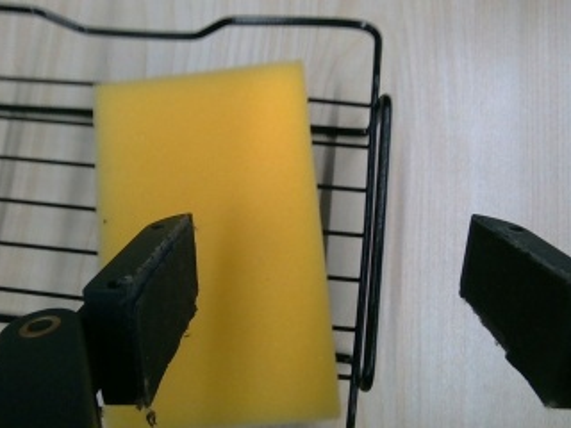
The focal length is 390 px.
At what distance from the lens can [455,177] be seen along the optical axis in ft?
0.598

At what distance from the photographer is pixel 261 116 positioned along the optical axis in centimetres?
12.9

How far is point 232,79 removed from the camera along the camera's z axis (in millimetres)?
131

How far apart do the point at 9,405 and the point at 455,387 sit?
17.1cm

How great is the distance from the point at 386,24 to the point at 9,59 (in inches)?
7.74

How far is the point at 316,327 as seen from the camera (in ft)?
0.401

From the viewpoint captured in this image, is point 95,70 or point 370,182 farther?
point 95,70

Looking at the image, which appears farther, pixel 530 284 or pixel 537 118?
pixel 537 118

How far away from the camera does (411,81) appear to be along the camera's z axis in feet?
0.625

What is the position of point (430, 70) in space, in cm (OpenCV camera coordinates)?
(7.3, -7.2, 19.1)

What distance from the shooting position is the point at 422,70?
0.626ft

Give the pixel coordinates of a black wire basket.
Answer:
(375,179)

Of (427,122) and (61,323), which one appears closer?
(61,323)

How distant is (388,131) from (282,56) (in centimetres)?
8.4

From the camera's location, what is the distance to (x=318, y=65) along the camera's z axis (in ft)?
0.638

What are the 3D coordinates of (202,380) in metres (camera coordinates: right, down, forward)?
(-0.026, 0.052, 0.121)

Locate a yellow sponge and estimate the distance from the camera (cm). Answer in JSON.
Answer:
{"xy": [216, 232], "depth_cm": 12.7}

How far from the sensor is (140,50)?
0.201 metres

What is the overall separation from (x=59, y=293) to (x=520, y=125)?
0.776ft
